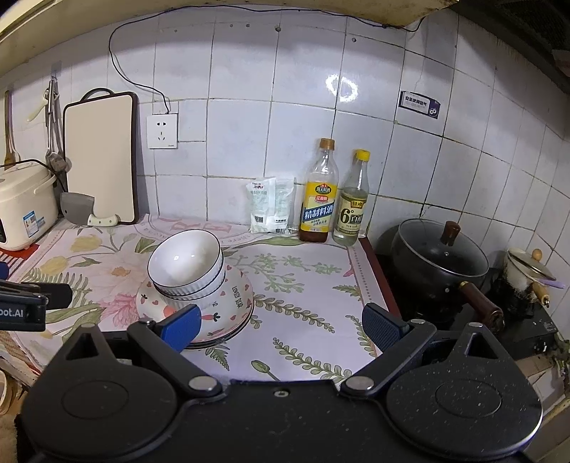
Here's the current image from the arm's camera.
When the white plastic packet and the top bowl are compared by camera distance, the farther is the white plastic packet.
The real width of the white plastic packet is roughly 10.3 cm.
From the viewpoint of this photo, the cutting board at column 99, row 126 is 53.3 cm away.
In camera coordinates, the black pot has a depth of 49.2 cm.
